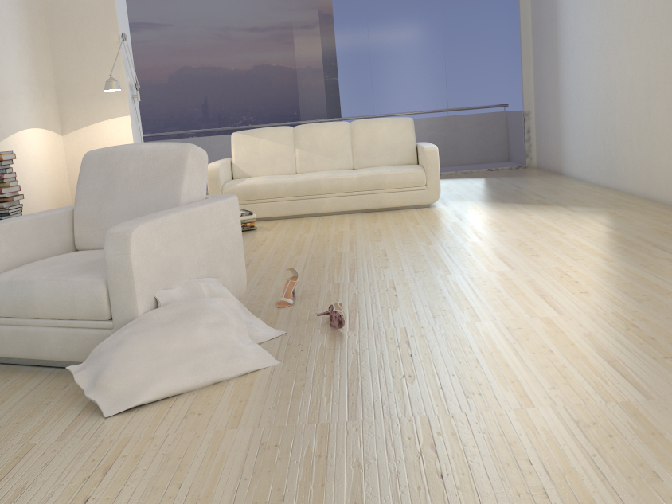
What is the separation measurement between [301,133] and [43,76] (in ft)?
8.31

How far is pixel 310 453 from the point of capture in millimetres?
1959

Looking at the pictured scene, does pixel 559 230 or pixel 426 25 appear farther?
pixel 426 25

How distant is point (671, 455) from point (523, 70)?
825cm

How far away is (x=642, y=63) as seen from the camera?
19.2 feet

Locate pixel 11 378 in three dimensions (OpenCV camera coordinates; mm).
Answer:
(-1273, 496, 2785)

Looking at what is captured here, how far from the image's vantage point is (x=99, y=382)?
239 centimetres

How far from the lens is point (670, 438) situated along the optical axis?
1.87m

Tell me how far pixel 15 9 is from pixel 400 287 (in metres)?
4.71

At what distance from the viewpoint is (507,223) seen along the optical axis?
5362 mm

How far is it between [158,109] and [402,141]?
323 inches

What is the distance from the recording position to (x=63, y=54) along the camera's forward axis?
691 centimetres

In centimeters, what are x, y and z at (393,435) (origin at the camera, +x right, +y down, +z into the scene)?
(16, 52, 203)

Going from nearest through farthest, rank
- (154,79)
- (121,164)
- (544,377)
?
1. (544,377)
2. (121,164)
3. (154,79)

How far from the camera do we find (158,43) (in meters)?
13.7

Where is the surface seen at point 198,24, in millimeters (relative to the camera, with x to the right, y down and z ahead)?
(-2793, -4630, 14226)

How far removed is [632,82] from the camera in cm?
608

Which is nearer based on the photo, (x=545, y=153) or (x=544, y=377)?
(x=544, y=377)

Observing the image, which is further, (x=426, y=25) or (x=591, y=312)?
(x=426, y=25)

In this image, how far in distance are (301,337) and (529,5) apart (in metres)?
7.64

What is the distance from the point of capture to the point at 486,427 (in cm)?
202

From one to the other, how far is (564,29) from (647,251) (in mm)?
4578

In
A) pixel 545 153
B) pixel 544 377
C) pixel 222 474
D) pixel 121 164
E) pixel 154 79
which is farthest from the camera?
pixel 154 79
